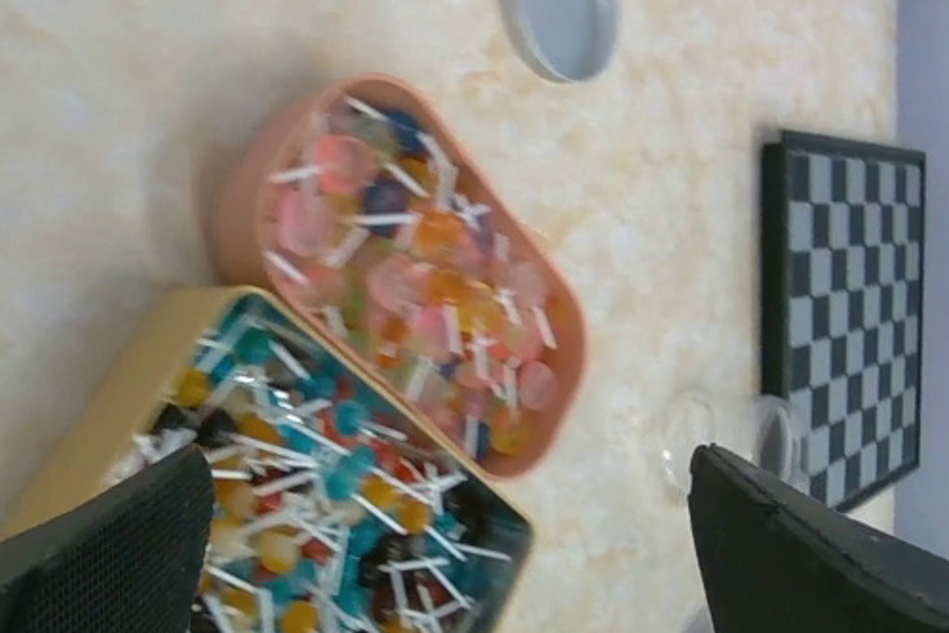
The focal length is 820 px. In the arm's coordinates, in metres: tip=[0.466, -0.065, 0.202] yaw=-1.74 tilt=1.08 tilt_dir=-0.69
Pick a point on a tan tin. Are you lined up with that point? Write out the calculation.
Tan tin: at (78, 457)
Spot straight below the gripper: (143, 423)
Error right in the picture: about -0.011 m
Error up in the picture: about -0.012 m
Picture right, in the arm's axes = (cos(yaw), sin(yaw)) = (cos(-1.74), sin(-1.74)) = (-0.168, -0.986)
Picture up, in the arm's axes = (-sin(yaw), cos(yaw)) = (0.986, -0.168)
Move = error right * picture right + error up * picture up = -0.011 * (-0.168, -0.986) + (-0.012) * (0.986, -0.168) = (-0.010, 0.013) m
New position = tip + move = (0.466, -0.065) + (-0.010, 0.013) = (0.456, -0.052) m
Distance to move = sqrt((-0.010)^2 + 0.013^2) = 0.016 m
Lined up (within 0.02 m)? 0.016 < 0.02, so yes
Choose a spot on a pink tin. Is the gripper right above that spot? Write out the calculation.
Pink tin: at (240, 191)
Spot straight below the gripper: (143, 423)
Error right in the picture: about 0.041 m
Error up in the picture: about 0.079 m
Picture right, in the arm's axes = (cos(yaw), sin(yaw)) = (cos(-1.74), sin(-1.74)) = (-0.168, -0.986)
Picture up, in the arm's axes = (-sin(yaw), cos(yaw)) = (0.986, -0.168)
Move = error right * picture right + error up * picture up = 0.041 * (-0.168, -0.986) + 0.079 * (0.986, -0.168) = (0.071, -0.054) m
New position = tip + move = (0.466, -0.065) + (0.071, -0.054) = (0.537, -0.119) m
Distance to move = sqrt(0.071^2 + (-0.054)^2) = 0.089 m
Lined up (within 0.02 m)? 0.089 >= 0.02, so no
